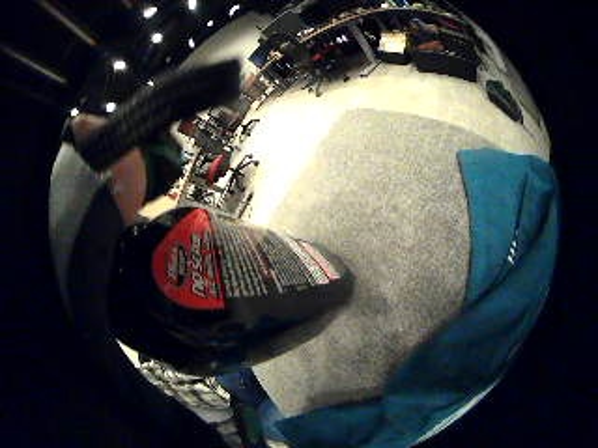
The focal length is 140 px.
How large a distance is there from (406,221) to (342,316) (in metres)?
0.10

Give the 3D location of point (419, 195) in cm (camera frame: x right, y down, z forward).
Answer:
(10.3, -1.8, 10.2)

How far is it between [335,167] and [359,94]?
137.0cm

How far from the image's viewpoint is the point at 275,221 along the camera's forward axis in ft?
0.69

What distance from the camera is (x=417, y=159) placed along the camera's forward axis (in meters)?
0.11

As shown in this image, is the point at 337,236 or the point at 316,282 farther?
the point at 337,236

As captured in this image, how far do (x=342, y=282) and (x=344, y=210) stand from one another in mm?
73

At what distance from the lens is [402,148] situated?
12.2cm

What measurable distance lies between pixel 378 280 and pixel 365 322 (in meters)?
0.04

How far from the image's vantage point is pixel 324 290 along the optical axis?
0.09 meters

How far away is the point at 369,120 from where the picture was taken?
161 mm

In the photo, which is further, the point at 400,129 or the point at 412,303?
the point at 400,129

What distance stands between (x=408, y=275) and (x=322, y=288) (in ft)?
0.23

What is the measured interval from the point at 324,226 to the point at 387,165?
96mm

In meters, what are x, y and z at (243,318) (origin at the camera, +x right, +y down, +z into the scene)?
(-0.023, 0.040, 0.044)

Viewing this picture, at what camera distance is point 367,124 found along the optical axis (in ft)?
0.53

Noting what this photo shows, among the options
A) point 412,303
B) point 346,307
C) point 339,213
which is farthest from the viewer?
point 339,213

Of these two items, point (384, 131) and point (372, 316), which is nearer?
point (372, 316)

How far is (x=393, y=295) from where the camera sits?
0.09 m

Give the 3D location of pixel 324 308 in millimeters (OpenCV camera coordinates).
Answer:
(13, 60, 80)

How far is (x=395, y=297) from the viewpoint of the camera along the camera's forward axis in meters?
0.09

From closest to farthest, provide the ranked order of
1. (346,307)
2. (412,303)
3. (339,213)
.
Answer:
(412,303)
(346,307)
(339,213)

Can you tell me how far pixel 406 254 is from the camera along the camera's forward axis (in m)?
0.10
